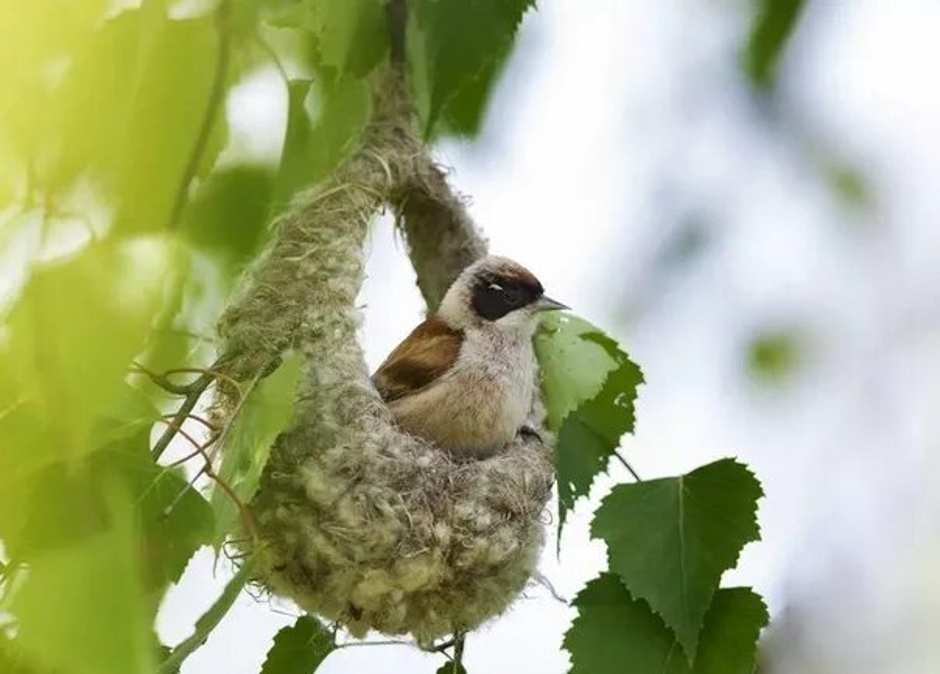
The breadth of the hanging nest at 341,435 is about 7.4 centimeters.
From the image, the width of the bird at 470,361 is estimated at 3.5 centimeters.
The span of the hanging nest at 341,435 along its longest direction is 13.0 centimeters.
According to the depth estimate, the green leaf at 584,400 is 44.7 centimeters from the camera.
